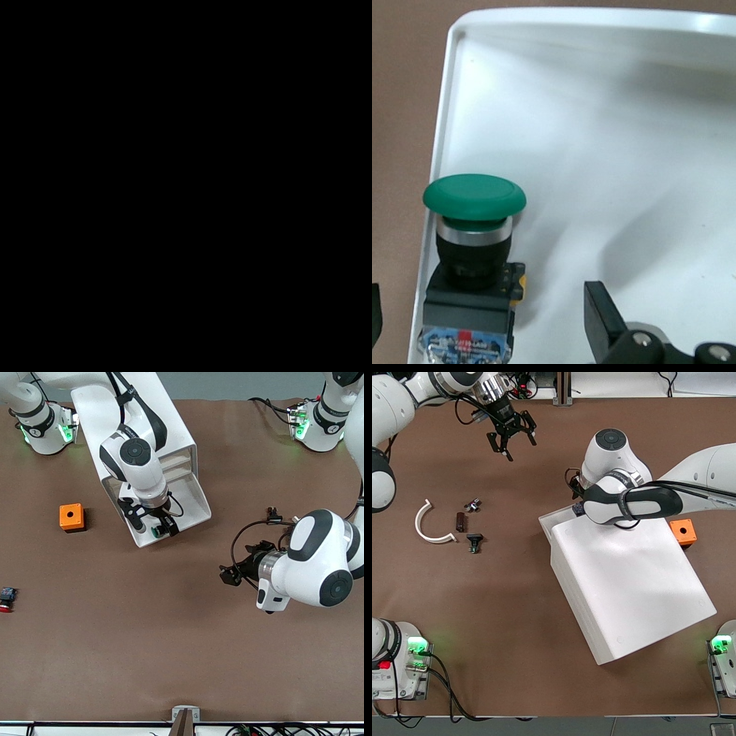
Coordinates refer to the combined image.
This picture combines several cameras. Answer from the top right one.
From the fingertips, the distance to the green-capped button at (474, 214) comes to 5.3 centimetres.
